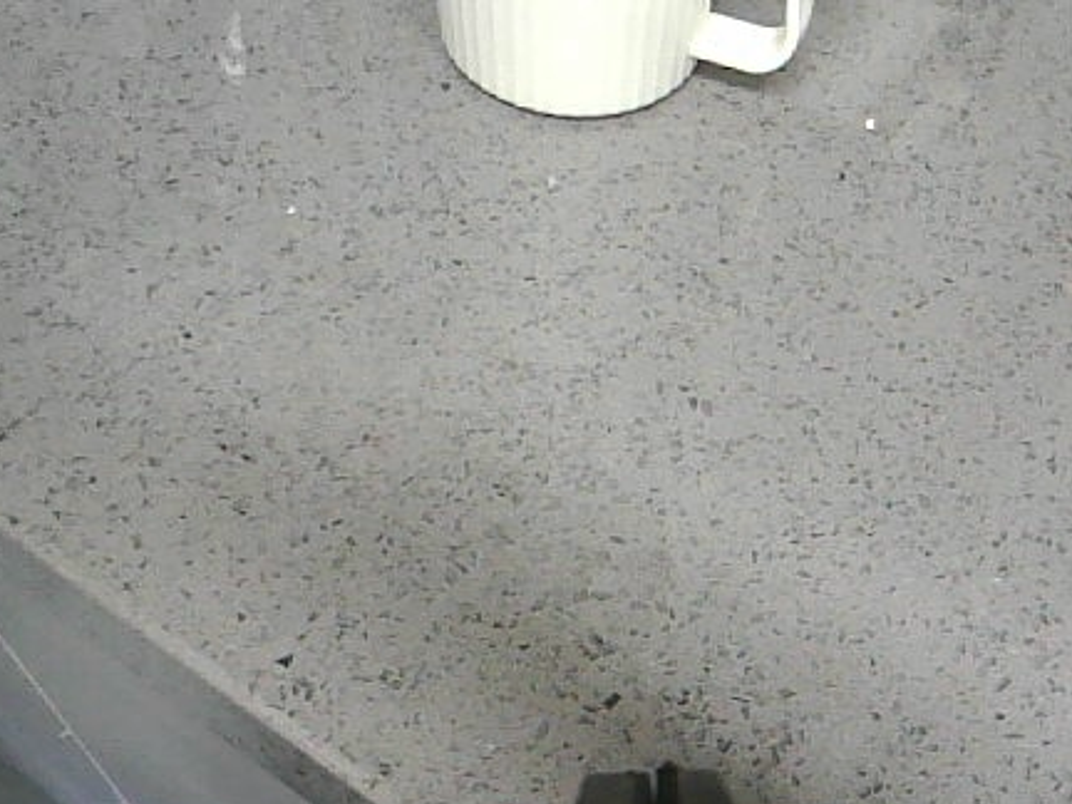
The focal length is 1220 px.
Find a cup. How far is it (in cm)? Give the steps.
Pixel: (549, 55)
Edges: (452, 58), (787, 58)
Size in the image = 787 - 452 = 335 px
Physical size ≈ 9.0 cm
Depth = focal length · physical size / size in the image = 1220 · 9.0 / 335 = 32.8 cm
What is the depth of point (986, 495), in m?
0.279
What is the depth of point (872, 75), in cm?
35.8
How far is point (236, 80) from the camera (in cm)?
32.9
